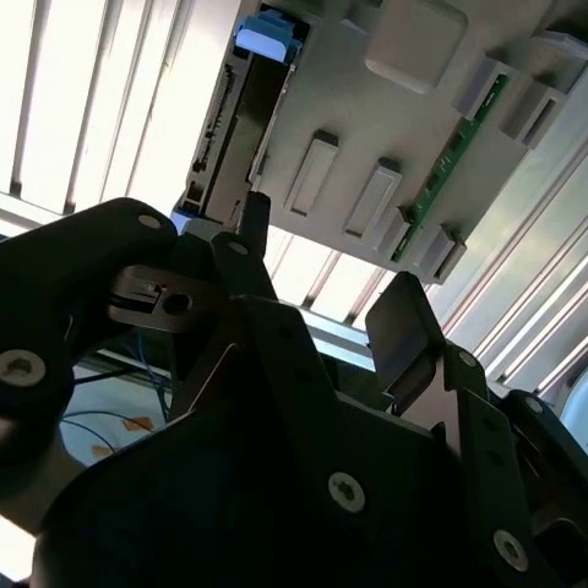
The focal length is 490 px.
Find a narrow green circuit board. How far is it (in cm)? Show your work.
Location: (467, 129)
Opposite edges: (399, 241), (499, 75)
Apparent size = sqrt((499 - 399)^2 + (241 - 75)^2) = 194 px
Physical size ≈ 11.7 cm
Distance from the camera = focal length * physical size / apparent size = 490 * 11.7 / 194 = 29.6 cm
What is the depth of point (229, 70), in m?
0.168
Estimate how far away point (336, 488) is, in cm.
6.6
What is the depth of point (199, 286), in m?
0.105
